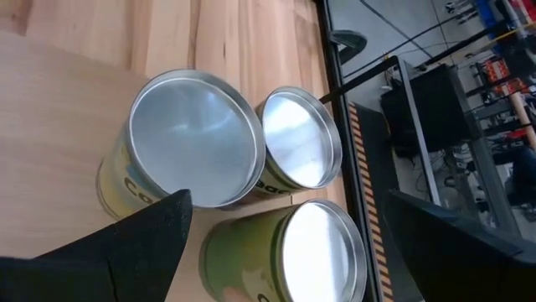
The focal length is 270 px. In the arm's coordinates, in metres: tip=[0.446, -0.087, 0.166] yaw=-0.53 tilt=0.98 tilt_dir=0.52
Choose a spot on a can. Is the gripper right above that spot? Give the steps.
Can: at (281, 255)
Where the gripper would land: (248, 213)
Error right in the picture ≈ 0.021 m
Error up in the picture ≈ -0.018 m
Picture right, in the arm's axes = (cos(yaw), sin(yaw)) = (cos(-0.53), sin(-0.53)) = (0.863, -0.506)
Picture up, in the arm's axes = (-sin(yaw), cos(yaw)) = (0.506, 0.863)
Move = error right × picture right + error up × picture up = 0.021 × (0.863, -0.506) + (-0.018) × (0.506, 0.863) = (0.009, -0.026) m
Target = tip + move = (0.446, -0.087) + (0.009, -0.026) = (0.455, -0.113) m
Length of the move = √(0.009² + (-0.026)²) = 0.028 m
Lined up (within 0.02 m)? 0.028 ≥ 0.02, so no
